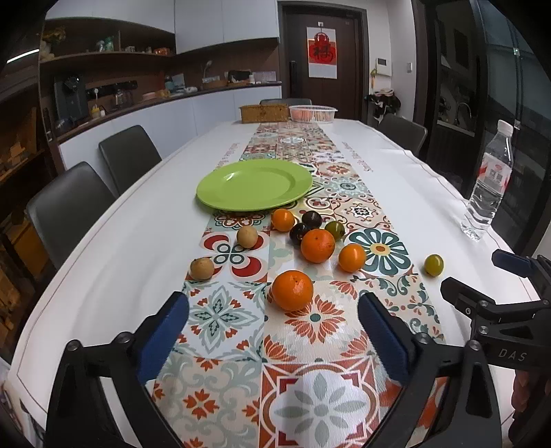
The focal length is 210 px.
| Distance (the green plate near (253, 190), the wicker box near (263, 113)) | 82.9 centimeters. |
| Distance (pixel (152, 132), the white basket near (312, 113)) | 106.4 centimeters. |
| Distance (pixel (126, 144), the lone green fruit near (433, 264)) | 130.0 centimeters. |
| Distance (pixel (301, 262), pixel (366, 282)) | 8.2 centimeters. |
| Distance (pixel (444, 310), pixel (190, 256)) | 33.1 centimeters. |
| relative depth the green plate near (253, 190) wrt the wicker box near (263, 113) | -60.8 centimeters. |
